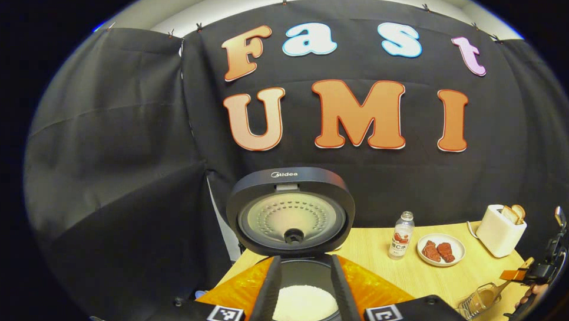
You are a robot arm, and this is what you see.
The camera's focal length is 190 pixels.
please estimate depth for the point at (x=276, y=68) 745 mm
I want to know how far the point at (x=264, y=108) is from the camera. 814 mm
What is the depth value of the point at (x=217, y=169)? 1044 mm
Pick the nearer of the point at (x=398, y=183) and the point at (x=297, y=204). The point at (x=297, y=204)
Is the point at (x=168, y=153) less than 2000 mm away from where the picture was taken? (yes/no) Yes
